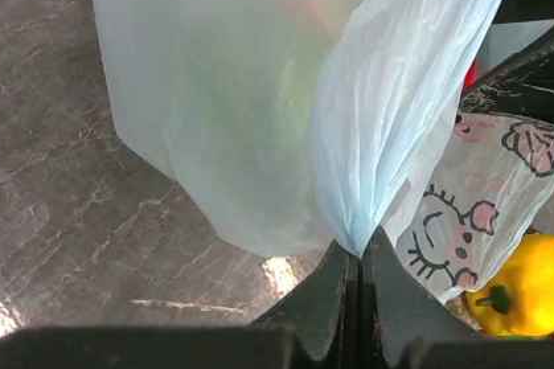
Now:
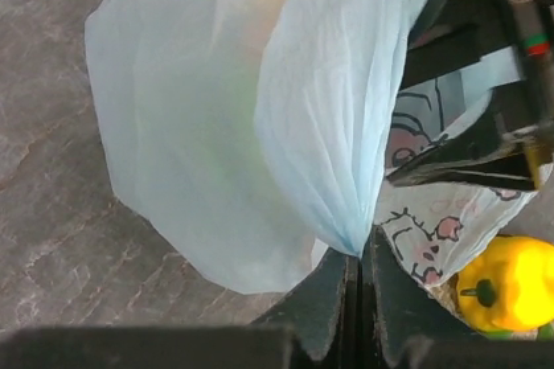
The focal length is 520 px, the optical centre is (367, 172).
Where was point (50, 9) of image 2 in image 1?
out of view
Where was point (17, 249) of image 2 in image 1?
out of view
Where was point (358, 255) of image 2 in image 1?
on the gripper
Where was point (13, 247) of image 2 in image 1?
out of view
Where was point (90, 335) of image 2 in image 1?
on the gripper
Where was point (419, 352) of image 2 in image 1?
on the gripper
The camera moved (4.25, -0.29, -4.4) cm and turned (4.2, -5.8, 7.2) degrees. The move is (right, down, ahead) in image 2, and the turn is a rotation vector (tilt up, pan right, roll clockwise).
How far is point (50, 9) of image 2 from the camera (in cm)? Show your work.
In image 1: out of view, so can't triangulate
Depth ≈ 35.1 cm
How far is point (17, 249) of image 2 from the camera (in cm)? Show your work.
In image 1: out of view, so can't triangulate
Depth ≈ 31.8 cm
